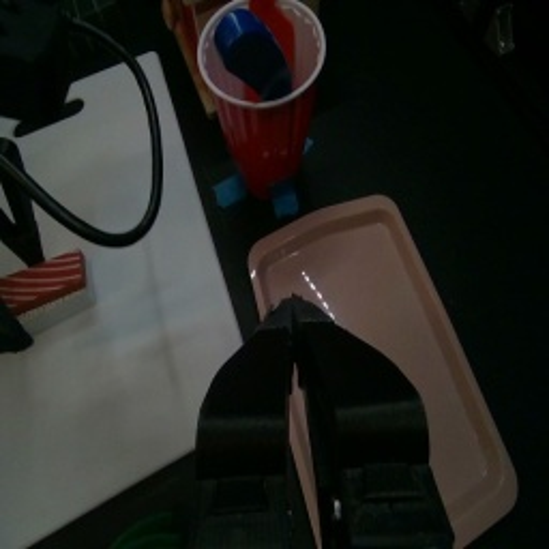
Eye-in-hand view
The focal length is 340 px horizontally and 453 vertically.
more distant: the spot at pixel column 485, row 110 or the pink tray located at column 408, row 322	the spot at pixel column 485, row 110
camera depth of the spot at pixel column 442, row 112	393 millimeters
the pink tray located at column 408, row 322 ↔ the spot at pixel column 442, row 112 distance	213 millimeters
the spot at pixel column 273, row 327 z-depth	112 millimeters
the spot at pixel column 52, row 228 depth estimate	348 millimeters
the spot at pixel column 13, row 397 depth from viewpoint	285 millimeters
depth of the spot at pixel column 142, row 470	262 millimeters
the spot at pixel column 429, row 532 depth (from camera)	65 millimeters
